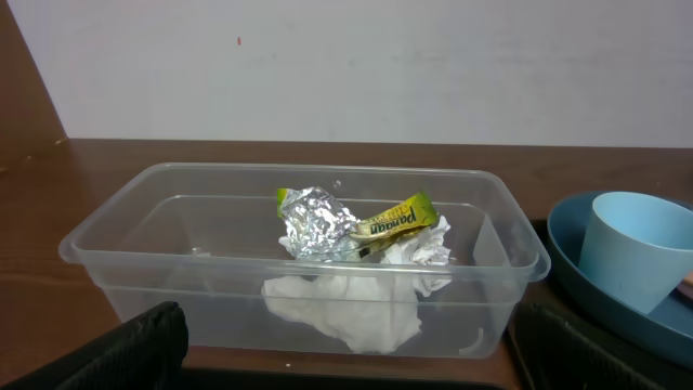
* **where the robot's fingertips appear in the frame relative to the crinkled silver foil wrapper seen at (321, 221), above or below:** Below
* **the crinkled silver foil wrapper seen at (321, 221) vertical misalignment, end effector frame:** 9 centimetres down
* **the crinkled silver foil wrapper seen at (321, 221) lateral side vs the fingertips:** Left
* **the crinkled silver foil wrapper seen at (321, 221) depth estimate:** 32 centimetres
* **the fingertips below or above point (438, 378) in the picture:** Above
